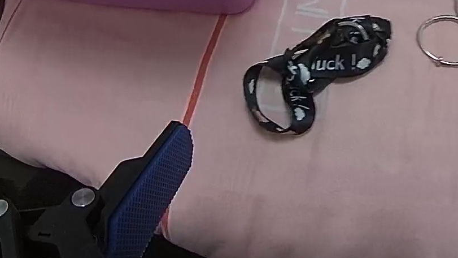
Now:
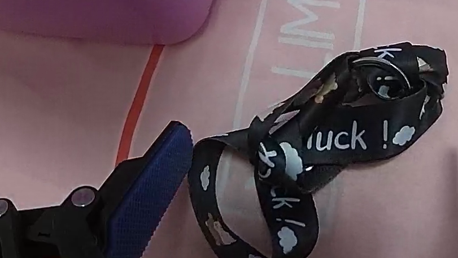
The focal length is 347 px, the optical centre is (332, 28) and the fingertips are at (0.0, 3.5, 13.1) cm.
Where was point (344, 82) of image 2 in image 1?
[333, 34]
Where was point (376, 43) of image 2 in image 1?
[351, 14]
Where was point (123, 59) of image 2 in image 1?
[199, 22]
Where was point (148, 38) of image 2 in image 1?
[217, 9]
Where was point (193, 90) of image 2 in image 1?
[245, 41]
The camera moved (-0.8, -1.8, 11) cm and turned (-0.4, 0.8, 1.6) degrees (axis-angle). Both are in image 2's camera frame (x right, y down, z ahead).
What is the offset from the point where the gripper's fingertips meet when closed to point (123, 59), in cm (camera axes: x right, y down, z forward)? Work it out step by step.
In image 1: (199, 22)
Lens distortion: too large to triangulate
Depth ~ 14.0 cm
Right of the camera ~ -9.7 cm
Down from the camera ~ 1.5 cm
Offset = (right, down, depth) - fingertips = (-9.7, 1.5, 14.0) - (0.0, 3.5, 13.1) = (-9.7, -2.0, 0.9) cm
Between the fingers? no
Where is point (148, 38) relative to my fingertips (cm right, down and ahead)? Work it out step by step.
In image 1: (217, 9)
Lens distortion: too large to triangulate
Depth ~ 13.6 cm
Right of the camera ~ -8.0 cm
Down from the camera ~ 0.5 cm
Offset = (right, down, depth) - fingertips = (-8.0, 0.5, 13.6) - (0.0, 3.5, 13.1) = (-8.0, -3.0, 0.5) cm
Between the fingers? no
